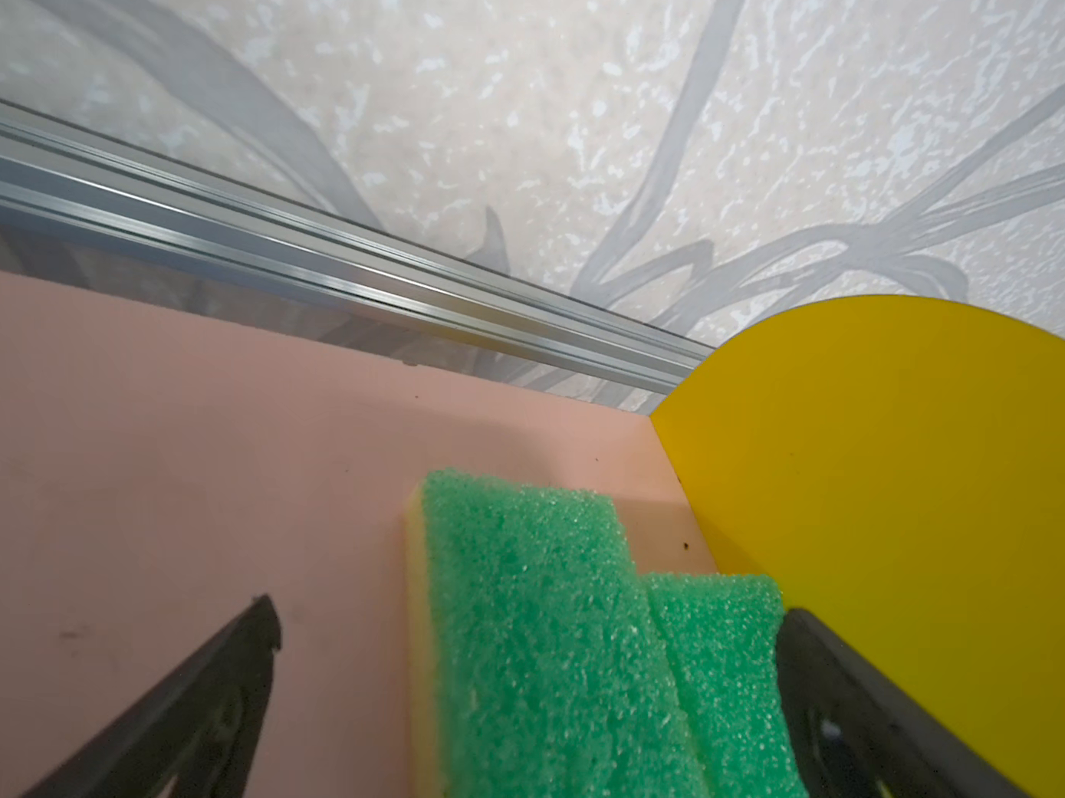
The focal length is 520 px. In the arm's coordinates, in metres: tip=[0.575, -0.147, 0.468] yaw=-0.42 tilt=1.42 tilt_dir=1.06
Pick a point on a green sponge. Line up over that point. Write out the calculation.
Green sponge: at (717, 613)
Spot straight below the gripper: (454, 700)
Error right in the picture: about 0.085 m
Error up in the picture: about 0.037 m
Picture right, in the arm's axes = (cos(yaw), sin(yaw)) = (cos(-0.42), sin(-0.42)) = (0.913, -0.408)
Picture up, in the arm's axes = (-sin(yaw), cos(yaw)) = (0.408, 0.913)
Move = error right * picture right + error up * picture up = 0.085 * (0.913, -0.408) + 0.037 * (0.408, 0.913) = (0.093, -0.001) m
Goal = tip + move = (0.575, -0.147) + (0.093, -0.001) = (0.668, -0.148) m
Length of the move = sqrt(0.093^2 + (-0.001)^2) = 0.093 m
Lined up already (within 0.02 m)? 0.093 >= 0.02, so no
